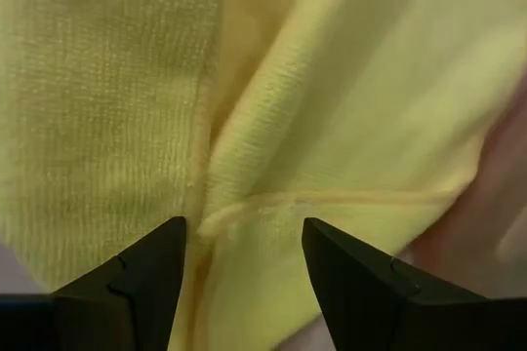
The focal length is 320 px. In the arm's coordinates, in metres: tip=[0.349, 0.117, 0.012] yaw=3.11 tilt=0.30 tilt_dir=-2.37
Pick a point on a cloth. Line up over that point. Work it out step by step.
Cloth: at (245, 115)
Going straight down, the gripper lands at: (237, 221)
Gap right in the image ~ 0.001 m
Gap up in the image ~ 0.041 m
Image right, in the arm's axes = (cos(yaw), sin(yaw)) = (cos(3.11), sin(3.11)) = (-1.000, 0.032)
Image up, in the arm's axes = (-sin(yaw), cos(yaw)) = (-0.032, -1.000)
Move = gap right * image right + gap up * image up = 0.001 * (-1.000, 0.032) + 0.041 * (-0.032, -1.000) = (-0.002, -0.041) m
Target = tip + move = (0.349, 0.117) + (-0.002, -0.041) = (0.347, 0.076) m
Length of the move = sqrt((-0.002)**2 + (-0.041)**2) = 0.041 m
Already lined up (within 0.02 m)? 0.041 >= 0.02, so no
